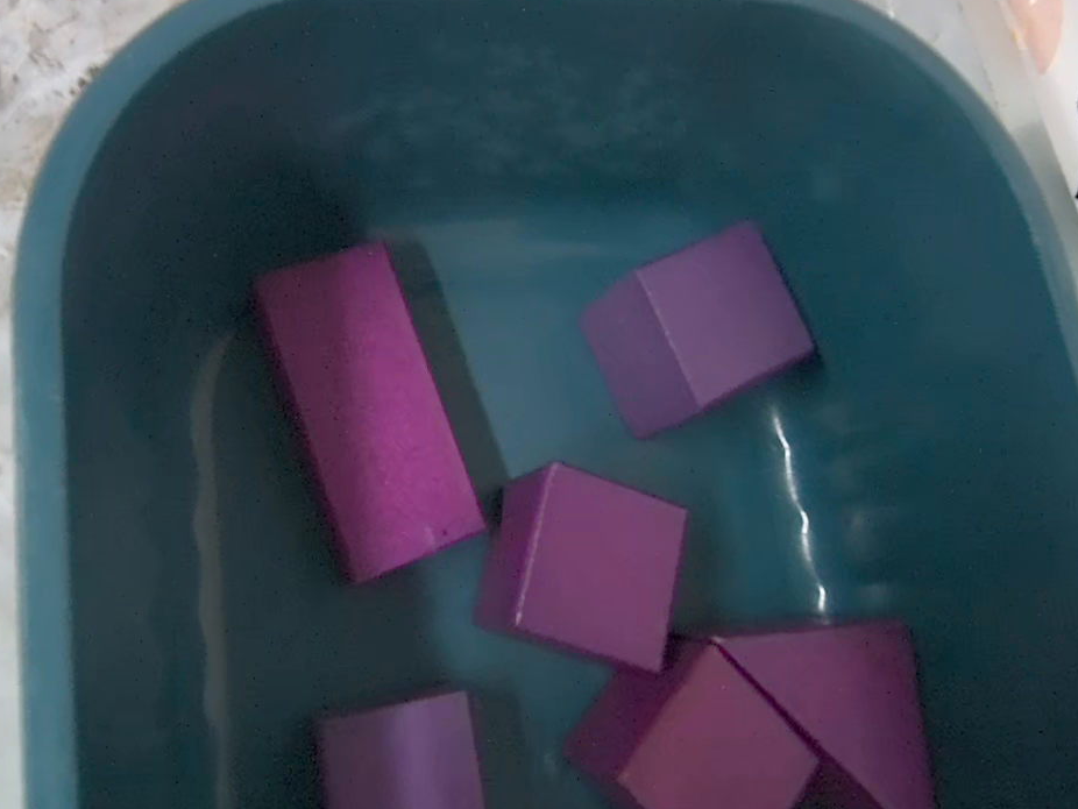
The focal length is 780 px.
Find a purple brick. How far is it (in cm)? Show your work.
Location: (392, 480)
Edges: (312, 260), (419, 558)
Size in the image = √((419 - 312)² + (558 - 260)²) = 317 px
Actual size ≈ 5.8 cm
Distance = focal length × actual size / size in the image = 780 × 5.8 / 317 = 14.3 cm
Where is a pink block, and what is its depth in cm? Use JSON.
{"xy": [687, 742], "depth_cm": 13.8}
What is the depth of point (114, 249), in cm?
11.0
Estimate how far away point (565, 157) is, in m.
0.162
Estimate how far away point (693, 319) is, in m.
0.154
